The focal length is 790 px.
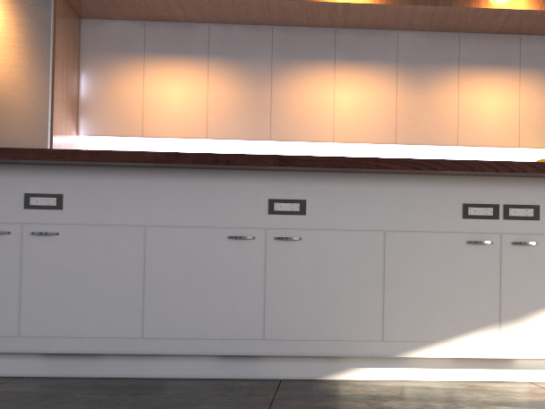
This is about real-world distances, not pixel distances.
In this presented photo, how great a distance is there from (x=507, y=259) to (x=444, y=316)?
38cm

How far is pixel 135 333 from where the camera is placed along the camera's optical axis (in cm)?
346

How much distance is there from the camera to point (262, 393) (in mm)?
2977

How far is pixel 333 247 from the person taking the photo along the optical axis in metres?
3.45

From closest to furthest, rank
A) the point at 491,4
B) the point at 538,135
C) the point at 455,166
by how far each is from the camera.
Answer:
the point at 455,166
the point at 491,4
the point at 538,135

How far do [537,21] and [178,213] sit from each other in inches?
144

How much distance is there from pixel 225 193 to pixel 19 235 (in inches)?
35.1

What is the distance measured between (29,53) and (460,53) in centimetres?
315

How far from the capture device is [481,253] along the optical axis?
341 cm

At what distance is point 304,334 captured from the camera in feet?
11.2

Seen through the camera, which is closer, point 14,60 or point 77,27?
point 14,60

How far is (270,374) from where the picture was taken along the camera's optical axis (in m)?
3.46

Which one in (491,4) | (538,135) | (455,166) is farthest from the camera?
(538,135)

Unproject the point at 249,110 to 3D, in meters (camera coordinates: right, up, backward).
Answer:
(-0.17, 0.72, -6.25)

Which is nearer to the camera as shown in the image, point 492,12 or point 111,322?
point 111,322

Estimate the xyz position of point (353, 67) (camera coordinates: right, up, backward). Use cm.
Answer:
(64, 106, -624)

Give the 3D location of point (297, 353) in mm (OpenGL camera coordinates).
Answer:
(107, -643, -3409)

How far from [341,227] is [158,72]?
3.28 m

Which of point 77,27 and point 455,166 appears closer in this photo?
point 455,166

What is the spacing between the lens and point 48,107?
5732 mm

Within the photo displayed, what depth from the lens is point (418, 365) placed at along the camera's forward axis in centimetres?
343

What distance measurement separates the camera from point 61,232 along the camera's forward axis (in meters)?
3.52

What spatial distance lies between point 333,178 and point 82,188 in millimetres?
1075
